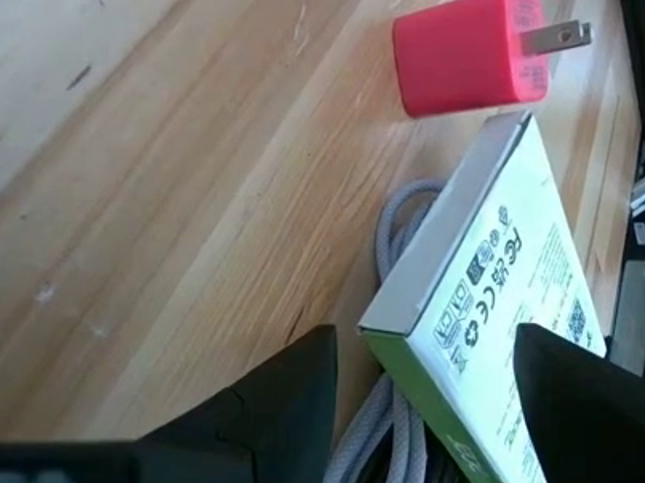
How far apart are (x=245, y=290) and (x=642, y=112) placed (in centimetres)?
55.0

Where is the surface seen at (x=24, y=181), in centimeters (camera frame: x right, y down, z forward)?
(-4.6, -0.9, 8.7)

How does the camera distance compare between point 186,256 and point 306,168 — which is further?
point 306,168

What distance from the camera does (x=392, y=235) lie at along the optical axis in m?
0.159

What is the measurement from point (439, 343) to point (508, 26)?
9.1 centimetres

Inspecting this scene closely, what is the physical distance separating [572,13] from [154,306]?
1.067 ft

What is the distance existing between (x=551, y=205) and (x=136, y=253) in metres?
0.119

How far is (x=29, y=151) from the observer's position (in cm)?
8.7

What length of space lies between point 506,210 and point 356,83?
0.055 m

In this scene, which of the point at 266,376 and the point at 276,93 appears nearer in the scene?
the point at 266,376

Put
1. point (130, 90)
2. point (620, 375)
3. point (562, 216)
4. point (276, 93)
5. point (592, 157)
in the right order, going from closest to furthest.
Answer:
point (620, 375) < point (130, 90) < point (276, 93) < point (562, 216) < point (592, 157)

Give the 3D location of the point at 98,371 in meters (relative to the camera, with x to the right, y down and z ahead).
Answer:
(-0.039, 0.023, 0.095)

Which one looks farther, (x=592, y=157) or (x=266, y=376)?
(x=592, y=157)

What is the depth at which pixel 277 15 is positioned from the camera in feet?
0.414

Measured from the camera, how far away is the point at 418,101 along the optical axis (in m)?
0.162

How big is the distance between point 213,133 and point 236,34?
23mm

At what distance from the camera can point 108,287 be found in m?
0.096

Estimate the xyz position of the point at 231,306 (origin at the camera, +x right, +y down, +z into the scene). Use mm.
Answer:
(-19, 14, 116)

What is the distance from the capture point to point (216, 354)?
113mm

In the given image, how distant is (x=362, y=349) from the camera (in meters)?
0.149

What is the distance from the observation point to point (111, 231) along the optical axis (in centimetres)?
9.7

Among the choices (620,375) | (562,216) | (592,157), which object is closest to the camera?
(620,375)

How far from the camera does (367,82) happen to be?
15.2 centimetres
